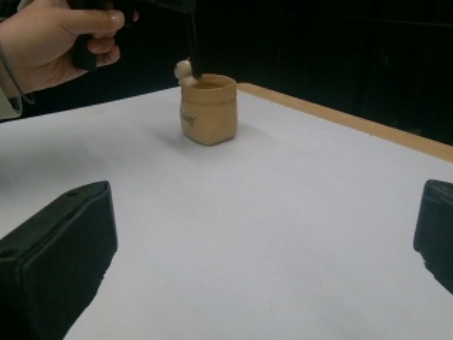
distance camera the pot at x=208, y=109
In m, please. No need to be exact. 0.39 m
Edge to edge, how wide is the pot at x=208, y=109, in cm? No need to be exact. 7 cm
